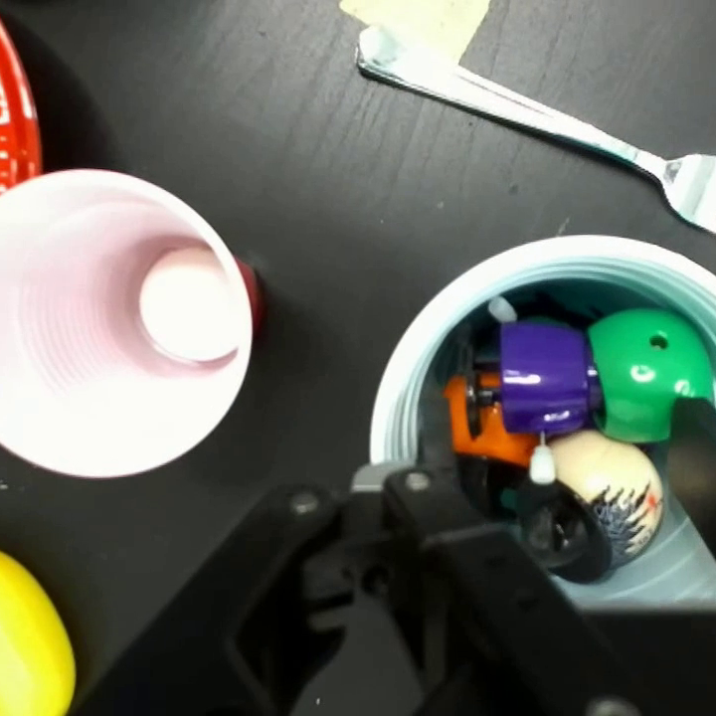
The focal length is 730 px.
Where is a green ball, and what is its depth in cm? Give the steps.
Location: (648, 362)
Opposite edges: (644, 308), (662, 440)
Apparent size = sqrt((662 - 644)**2 + (440 - 308)**2) = 133 px
Real size ~ 3.2 cm
Distance = focal length * real size / apparent size = 730 * 3.2 / 133 = 17.6 cm
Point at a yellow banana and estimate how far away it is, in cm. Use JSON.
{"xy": [7, 626], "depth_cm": 27.1}
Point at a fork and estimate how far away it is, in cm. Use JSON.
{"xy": [549, 119], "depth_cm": 27.2}
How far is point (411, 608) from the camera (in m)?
0.119
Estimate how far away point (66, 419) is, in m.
0.205
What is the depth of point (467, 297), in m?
0.166
